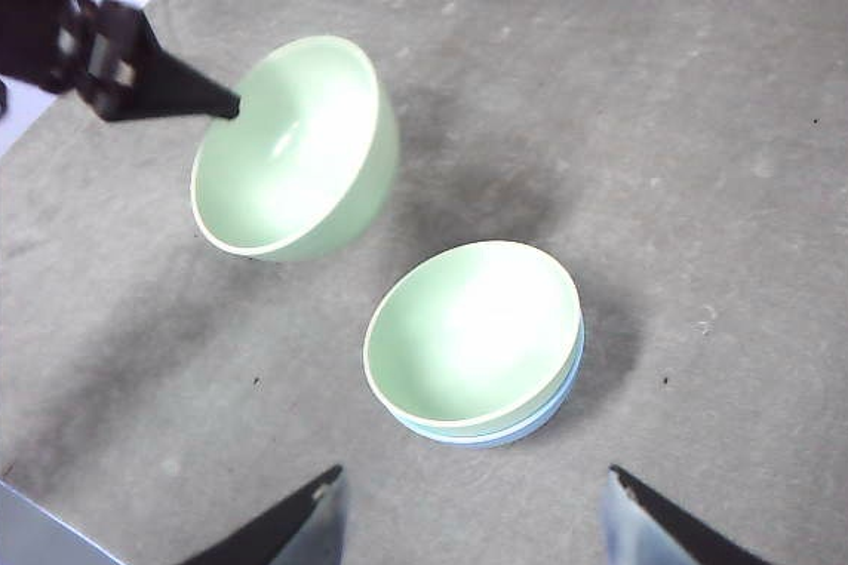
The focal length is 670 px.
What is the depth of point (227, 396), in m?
0.510
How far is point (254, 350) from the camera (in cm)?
52.4
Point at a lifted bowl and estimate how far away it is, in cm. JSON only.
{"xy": [294, 149], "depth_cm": 46.3}
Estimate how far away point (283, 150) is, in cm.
46.2
